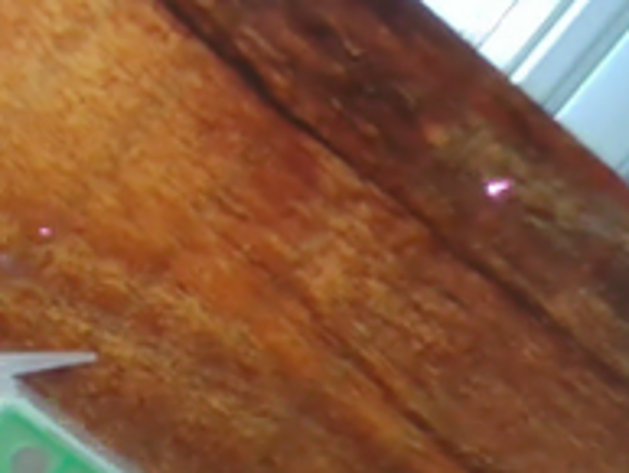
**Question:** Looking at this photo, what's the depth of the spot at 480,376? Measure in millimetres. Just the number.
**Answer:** 595

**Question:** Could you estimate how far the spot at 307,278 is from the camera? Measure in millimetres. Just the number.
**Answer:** 580

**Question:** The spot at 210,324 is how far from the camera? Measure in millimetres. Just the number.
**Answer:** 571

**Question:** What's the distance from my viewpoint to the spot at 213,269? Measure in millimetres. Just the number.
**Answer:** 571

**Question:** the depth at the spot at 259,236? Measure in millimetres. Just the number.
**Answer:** 575

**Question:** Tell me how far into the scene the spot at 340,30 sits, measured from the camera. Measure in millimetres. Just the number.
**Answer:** 583

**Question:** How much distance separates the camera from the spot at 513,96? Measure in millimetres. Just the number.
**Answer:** 598

